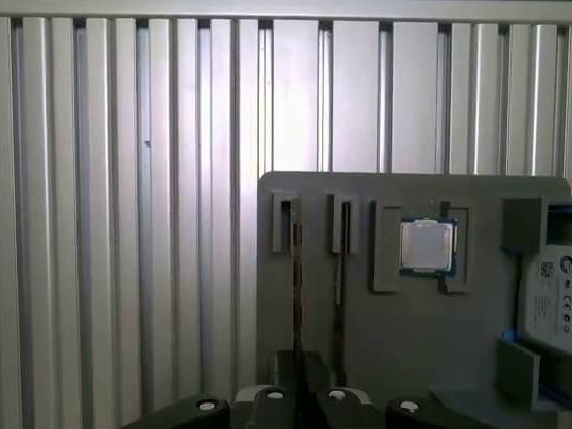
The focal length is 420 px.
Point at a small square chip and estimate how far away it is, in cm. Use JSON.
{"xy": [428, 239], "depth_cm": 26.4}
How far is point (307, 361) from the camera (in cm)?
14.6
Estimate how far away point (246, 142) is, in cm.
27.3
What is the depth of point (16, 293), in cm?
27.4
